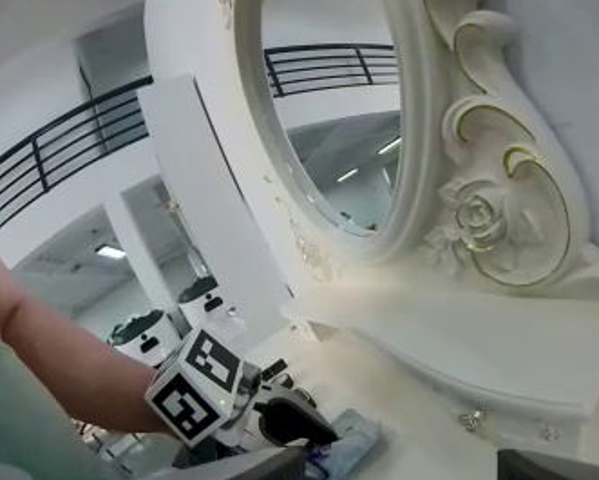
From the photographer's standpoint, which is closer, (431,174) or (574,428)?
(574,428)

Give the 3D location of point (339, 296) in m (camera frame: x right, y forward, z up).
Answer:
(0.080, 0.567, -0.116)

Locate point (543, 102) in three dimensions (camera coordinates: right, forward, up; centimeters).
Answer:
(19.2, 17.5, 13.7)

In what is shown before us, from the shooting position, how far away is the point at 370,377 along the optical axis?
1.241 ft

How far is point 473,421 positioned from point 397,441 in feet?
0.371

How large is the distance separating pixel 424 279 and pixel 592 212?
9.23 inches

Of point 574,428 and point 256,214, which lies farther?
point 256,214

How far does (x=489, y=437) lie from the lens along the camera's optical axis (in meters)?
0.156

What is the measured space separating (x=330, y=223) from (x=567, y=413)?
1.739ft

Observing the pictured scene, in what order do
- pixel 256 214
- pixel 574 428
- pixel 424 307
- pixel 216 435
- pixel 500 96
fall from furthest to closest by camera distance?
pixel 256 214 > pixel 424 307 > pixel 216 435 > pixel 500 96 > pixel 574 428

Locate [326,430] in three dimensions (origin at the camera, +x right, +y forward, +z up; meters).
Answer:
(0.018, 0.262, -0.212)

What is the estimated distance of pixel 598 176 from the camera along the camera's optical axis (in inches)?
5.74

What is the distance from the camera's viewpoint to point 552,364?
0.121 metres

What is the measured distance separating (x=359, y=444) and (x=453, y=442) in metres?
0.108

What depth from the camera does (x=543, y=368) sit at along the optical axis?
12.4 centimetres

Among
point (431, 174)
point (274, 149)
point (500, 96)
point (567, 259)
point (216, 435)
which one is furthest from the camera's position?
point (274, 149)

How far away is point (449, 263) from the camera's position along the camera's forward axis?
299 millimetres

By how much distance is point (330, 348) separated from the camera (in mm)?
557

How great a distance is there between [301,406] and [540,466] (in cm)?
28.0

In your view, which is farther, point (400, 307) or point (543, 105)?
point (400, 307)

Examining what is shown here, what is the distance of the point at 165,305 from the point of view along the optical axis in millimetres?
3093

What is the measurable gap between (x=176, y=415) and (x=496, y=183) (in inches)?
14.14

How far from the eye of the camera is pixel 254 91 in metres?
0.666
